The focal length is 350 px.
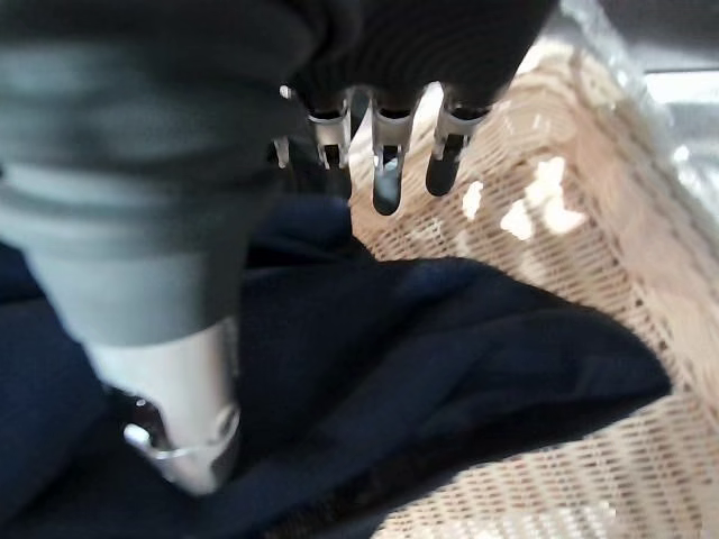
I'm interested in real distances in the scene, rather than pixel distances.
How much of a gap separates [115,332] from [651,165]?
8.19 inches

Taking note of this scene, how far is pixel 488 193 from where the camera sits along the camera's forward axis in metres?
0.21

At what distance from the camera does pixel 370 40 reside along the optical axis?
6.3 cm

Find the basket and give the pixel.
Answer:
(562, 225)

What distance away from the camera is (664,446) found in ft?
0.61

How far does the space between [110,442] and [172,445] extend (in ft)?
0.10

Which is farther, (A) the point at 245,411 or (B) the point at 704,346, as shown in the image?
(B) the point at 704,346

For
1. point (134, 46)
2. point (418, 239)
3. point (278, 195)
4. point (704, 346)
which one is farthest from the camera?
point (418, 239)

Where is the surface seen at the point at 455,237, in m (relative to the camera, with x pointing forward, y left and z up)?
(0.225, -0.072, 0.031)

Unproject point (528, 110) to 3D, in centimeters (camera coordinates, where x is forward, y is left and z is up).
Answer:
(18.3, -9.5, 9.0)

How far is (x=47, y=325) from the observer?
0.10 metres

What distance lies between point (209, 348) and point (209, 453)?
31mm

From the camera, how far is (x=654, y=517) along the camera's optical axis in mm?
193

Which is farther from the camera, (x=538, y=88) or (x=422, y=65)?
(x=538, y=88)

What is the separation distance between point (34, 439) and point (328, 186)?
110 mm

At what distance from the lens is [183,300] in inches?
2.45

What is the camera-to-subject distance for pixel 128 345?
0.07m

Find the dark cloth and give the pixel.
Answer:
(426, 338)

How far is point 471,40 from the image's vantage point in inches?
2.57
